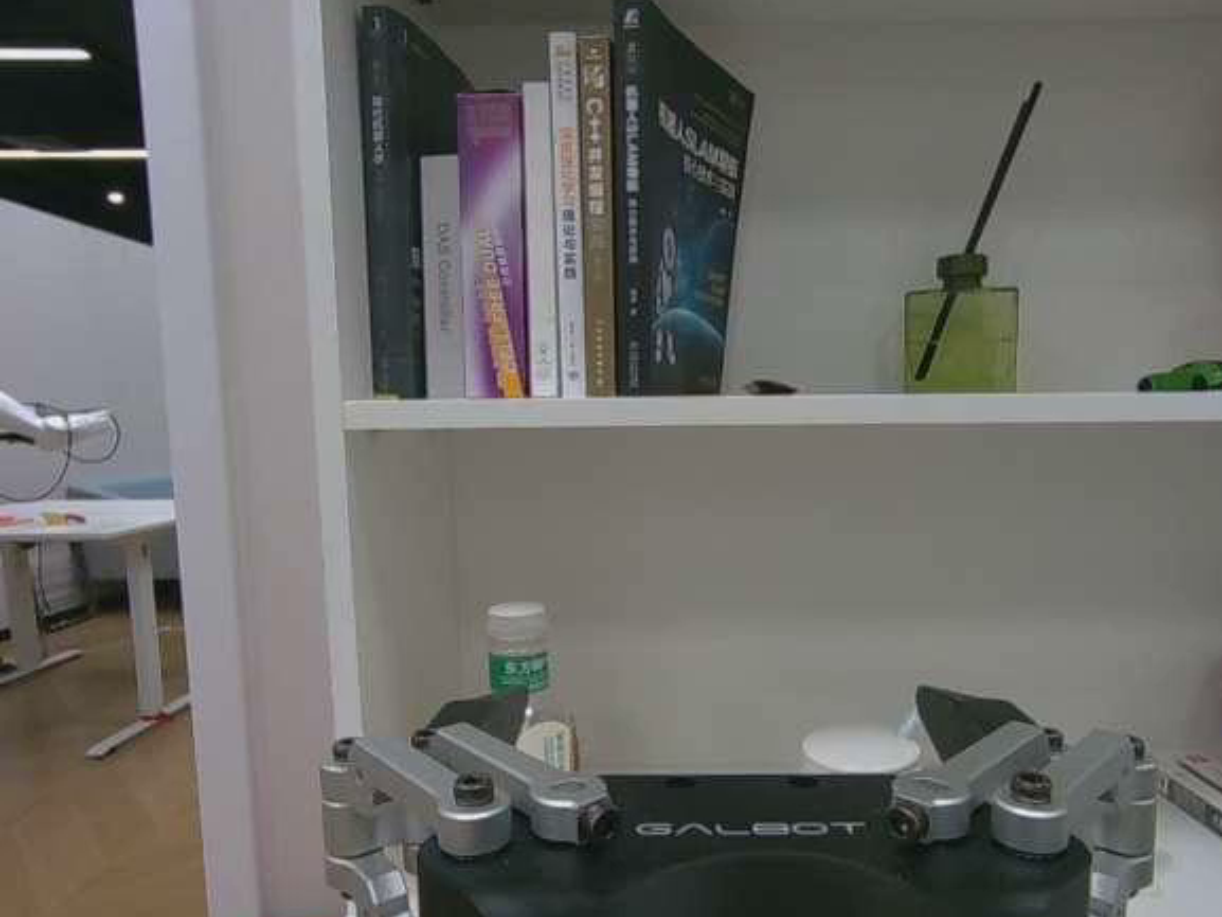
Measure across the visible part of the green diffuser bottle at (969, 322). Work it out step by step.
Real size ≈ 8.9 cm
Edge pixels: (904, 321), (1016, 324)
Apparent size = √((1016 - 904)² + (324 - 321)²) = 112 px
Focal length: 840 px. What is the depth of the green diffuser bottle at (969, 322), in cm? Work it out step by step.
Depth = focal length × real size / apparent size = 840 × 8.9 / 112 = 66.8 cm
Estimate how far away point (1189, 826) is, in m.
0.672
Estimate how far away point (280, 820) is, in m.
0.816
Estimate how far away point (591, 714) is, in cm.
79.3
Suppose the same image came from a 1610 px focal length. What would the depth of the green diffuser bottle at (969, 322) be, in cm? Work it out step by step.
Depth = focal length × real size / apparent size = 1610 × 8.9 / 112 = 127.9 cm
